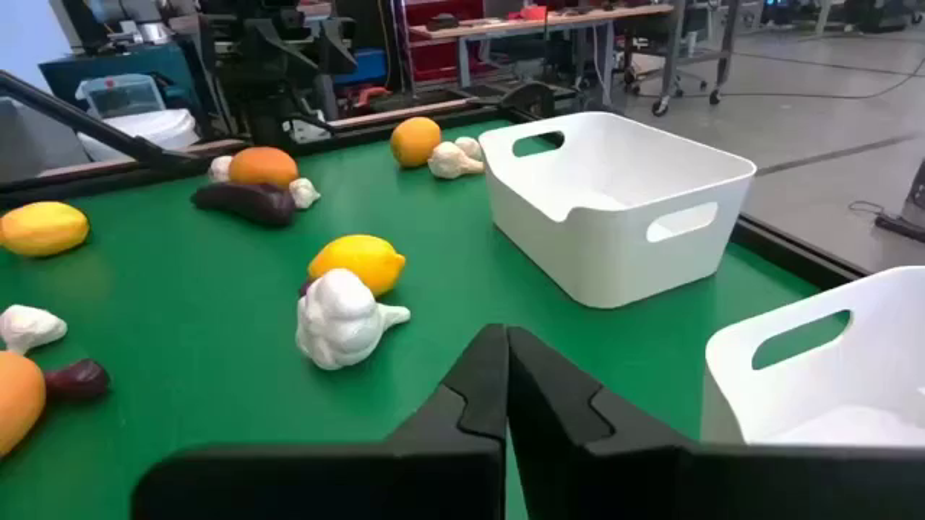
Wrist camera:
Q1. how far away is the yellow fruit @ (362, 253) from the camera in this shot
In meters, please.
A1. It's about 0.332 m away.

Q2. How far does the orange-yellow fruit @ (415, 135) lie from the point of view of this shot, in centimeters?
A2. The depth is 57.4 cm.

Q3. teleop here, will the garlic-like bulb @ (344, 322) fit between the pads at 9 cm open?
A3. yes

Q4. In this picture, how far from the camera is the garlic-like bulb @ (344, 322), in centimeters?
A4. It's about 26.7 cm away.

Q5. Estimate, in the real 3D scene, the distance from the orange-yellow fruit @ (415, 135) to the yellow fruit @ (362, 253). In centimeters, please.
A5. About 28.5 cm, straight-line.

